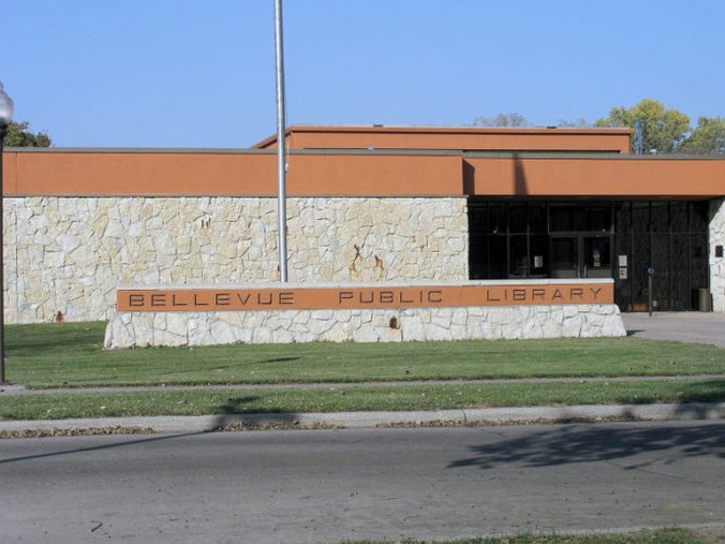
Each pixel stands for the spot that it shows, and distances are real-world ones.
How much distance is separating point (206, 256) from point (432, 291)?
31.9ft

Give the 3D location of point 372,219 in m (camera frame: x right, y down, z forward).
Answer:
(0.32, -1.65, 31.84)

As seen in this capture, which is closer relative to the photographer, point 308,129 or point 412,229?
point 412,229

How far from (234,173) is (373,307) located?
31.3 feet

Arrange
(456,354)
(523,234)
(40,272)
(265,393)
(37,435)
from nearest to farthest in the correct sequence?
(37,435) → (265,393) → (456,354) → (40,272) → (523,234)

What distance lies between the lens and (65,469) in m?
9.78

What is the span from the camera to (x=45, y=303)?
2972cm

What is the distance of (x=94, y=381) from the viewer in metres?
15.9

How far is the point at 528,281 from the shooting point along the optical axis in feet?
78.6

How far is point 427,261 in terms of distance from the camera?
32048mm

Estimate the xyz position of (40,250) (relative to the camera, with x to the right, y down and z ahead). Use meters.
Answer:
(-9.52, -0.63, 29.82)

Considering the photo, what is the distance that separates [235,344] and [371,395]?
917 centimetres

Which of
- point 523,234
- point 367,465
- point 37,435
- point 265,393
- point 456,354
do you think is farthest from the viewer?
point 523,234

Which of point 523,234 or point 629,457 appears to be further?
point 523,234

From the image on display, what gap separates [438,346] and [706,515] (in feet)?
46.9

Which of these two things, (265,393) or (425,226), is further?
(425,226)

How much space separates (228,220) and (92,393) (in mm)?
16765

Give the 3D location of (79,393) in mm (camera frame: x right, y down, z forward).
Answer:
(-4043, 1734, 14433)

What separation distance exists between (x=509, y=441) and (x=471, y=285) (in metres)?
12.5

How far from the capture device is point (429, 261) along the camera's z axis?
3208cm

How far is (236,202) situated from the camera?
30958 mm

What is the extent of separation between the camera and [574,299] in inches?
949

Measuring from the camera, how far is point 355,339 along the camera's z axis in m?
23.1
